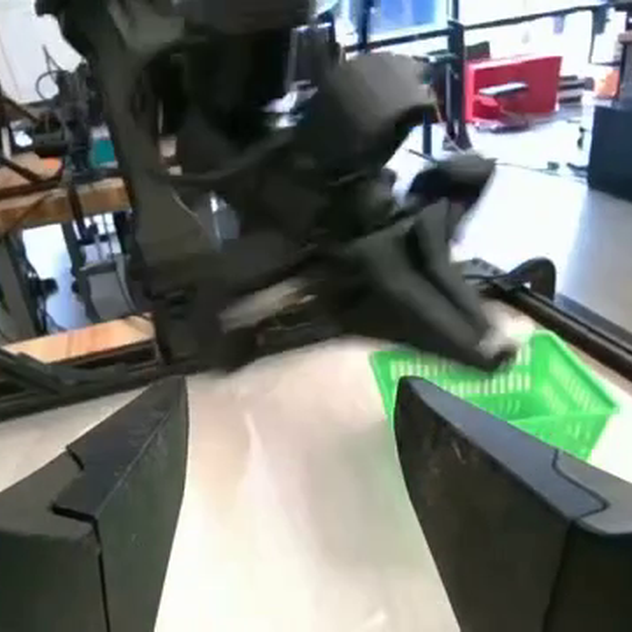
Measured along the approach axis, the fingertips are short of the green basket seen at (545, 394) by 31.4 cm.
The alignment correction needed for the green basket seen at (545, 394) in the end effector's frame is 22.8 cm right and 17.1 cm down.
